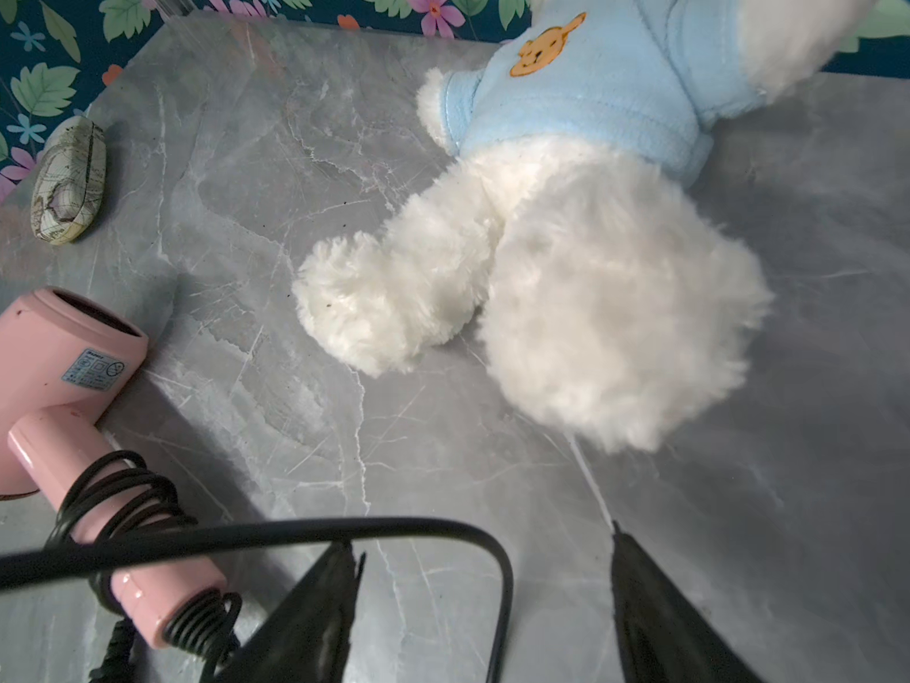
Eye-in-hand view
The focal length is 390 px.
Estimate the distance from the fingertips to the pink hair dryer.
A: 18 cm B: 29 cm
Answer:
B
